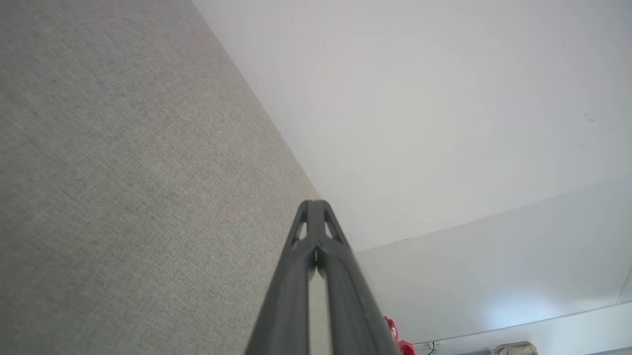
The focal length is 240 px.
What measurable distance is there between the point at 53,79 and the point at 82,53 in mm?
32

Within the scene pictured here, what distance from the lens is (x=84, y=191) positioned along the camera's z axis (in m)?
0.13

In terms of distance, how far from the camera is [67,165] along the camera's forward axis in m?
0.13

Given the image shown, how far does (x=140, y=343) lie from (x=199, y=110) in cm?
19.2

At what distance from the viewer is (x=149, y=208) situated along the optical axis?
0.535ft

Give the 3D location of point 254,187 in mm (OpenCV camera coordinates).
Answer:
(-66, 22, 275)

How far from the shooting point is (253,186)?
0.27 meters

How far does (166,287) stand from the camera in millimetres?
157

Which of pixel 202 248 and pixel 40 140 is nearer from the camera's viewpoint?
pixel 40 140

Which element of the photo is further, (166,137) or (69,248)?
(166,137)

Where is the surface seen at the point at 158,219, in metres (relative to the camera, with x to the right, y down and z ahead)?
(-0.107, 0.035, 0.166)

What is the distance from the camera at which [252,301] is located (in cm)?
21.2

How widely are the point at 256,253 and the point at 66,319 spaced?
0.470 ft

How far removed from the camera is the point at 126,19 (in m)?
0.20

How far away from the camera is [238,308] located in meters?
0.20

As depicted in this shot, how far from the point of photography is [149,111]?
7.39 inches

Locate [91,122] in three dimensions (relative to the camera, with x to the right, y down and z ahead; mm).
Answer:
(-139, -29, 147)

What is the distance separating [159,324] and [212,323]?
40 mm

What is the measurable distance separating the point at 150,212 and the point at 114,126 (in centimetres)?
6.3

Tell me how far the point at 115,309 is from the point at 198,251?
62 millimetres
